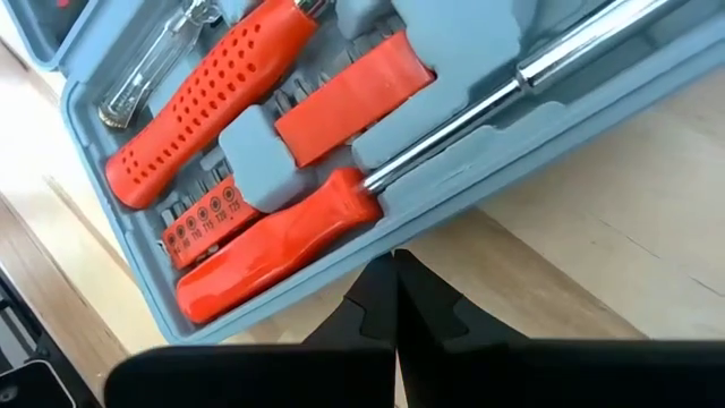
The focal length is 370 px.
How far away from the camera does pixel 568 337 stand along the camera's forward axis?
10.8 cm

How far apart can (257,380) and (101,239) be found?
8.07 inches

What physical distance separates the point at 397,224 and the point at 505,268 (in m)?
0.041

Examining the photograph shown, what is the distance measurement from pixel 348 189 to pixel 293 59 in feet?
0.161

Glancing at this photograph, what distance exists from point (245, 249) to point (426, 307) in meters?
0.074

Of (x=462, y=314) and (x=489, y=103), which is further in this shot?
(x=489, y=103)

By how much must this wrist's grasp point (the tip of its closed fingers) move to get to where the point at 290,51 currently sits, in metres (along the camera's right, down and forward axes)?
(-0.033, -0.067, 0.006)

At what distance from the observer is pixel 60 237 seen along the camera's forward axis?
0.694ft

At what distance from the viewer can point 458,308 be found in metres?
0.070

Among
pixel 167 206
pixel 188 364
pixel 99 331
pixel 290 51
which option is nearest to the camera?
pixel 188 364

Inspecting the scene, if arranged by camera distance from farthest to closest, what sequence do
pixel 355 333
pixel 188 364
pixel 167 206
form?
pixel 167 206 > pixel 355 333 > pixel 188 364

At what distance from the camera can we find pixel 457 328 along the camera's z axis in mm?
63

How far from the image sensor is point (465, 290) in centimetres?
12.0

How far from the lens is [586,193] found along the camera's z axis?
0.101 metres

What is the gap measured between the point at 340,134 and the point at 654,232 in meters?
0.088

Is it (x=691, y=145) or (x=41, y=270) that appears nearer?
(x=691, y=145)

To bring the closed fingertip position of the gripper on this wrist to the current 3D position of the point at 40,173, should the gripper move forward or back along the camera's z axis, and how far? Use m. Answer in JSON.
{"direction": "forward", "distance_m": 0.105}

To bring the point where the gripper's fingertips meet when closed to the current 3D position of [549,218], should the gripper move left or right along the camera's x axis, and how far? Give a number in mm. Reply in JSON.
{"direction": "right", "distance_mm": 44}

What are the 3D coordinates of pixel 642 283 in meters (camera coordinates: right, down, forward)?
(0.075, 0.021, 0.097)

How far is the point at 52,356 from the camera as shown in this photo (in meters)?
0.228

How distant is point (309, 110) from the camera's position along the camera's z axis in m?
0.111

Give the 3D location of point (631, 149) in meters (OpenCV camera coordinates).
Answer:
(0.070, -0.015, 0.095)

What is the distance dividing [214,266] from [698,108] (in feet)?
0.484

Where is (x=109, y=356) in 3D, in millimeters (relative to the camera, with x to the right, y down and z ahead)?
(-140, 84, 202)

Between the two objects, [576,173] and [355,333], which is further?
[576,173]

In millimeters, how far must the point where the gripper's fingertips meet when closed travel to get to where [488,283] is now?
31

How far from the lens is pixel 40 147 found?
0.210 m
